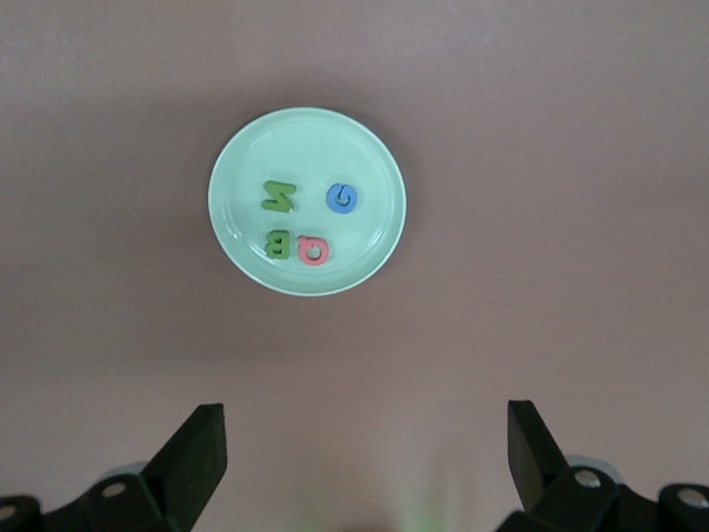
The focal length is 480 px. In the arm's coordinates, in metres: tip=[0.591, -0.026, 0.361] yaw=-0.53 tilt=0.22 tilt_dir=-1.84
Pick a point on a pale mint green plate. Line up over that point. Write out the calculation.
Pale mint green plate: pixel (310, 141)
Spot straight below the gripper: (364, 183)
Gap right in the picture ≈ -0.054 m
Gap up in the picture ≈ 0.044 m
Picture right, in the arm's axes = (cos(yaw), sin(yaw)) = (cos(-0.53), sin(-0.53)) = (0.863, -0.506)
Picture up, in the arm's axes = (-sin(yaw), cos(yaw)) = (0.506, 0.863)
Move = gap right × picture right + gap up × picture up = -0.054 × (0.863, -0.506) + 0.044 × (0.506, 0.863) = (-0.024, 0.065) m
New position = tip + move = (0.591, -0.026) + (-0.024, 0.065) = (0.567, 0.039) m
Length of the move = √((-0.024)² + 0.065²) = 0.069 m
Already lined up (within 0.02 m)? 0.069 ≥ 0.02, so no
